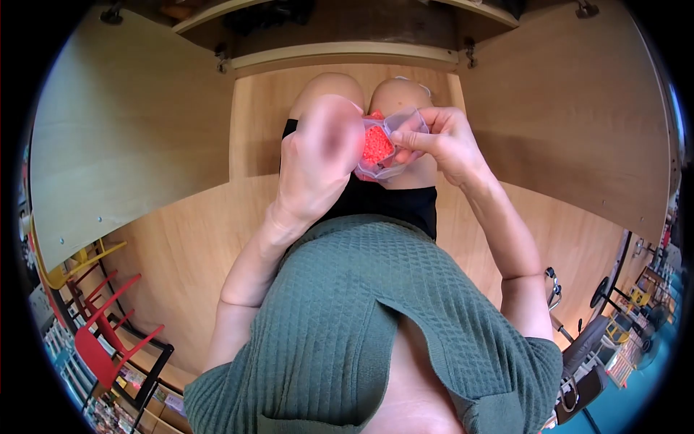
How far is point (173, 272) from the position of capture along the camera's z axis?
0.793m

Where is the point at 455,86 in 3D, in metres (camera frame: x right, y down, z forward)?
(0.351, -0.470, 0.653)

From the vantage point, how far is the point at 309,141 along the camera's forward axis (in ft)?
0.607

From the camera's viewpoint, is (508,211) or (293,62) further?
(293,62)

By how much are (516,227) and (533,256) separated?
65mm

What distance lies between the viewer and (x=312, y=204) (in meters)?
0.205

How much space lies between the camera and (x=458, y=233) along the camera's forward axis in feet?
2.816

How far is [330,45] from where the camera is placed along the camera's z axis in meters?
0.535

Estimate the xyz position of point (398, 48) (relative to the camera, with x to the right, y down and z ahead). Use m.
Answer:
(0.125, -0.520, 0.540)

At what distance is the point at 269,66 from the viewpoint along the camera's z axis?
0.558m

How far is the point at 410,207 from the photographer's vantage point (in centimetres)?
41.6

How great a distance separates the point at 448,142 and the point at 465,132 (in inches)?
1.17

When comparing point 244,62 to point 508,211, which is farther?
point 244,62

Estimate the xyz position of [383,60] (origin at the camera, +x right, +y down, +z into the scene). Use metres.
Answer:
(0.080, -0.496, 0.581)

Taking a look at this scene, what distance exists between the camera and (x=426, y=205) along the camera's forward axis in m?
0.436

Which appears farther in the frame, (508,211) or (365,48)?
(365,48)

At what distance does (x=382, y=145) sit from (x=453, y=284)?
7.25 inches

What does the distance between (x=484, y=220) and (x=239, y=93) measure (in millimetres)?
832

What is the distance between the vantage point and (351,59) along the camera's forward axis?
577 millimetres

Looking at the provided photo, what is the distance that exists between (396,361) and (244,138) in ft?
2.573

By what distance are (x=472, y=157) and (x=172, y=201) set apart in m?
0.622
